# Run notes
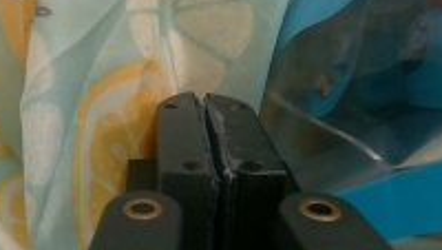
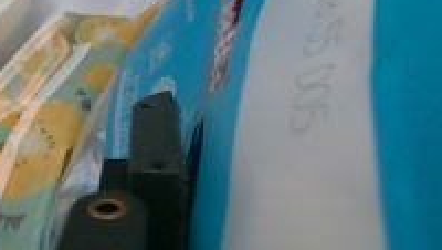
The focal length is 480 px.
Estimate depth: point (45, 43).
26.9 cm
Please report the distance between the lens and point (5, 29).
30.4 cm
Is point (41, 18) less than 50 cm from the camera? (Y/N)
Y
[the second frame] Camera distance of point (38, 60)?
26.5 cm
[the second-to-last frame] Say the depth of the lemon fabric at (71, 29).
8.1 cm
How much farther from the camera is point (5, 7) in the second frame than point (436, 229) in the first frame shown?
20.6 cm
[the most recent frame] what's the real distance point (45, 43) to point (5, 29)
5.7 cm
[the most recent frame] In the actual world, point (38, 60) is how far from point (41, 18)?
9.4 cm
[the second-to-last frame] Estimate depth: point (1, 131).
8.7 cm
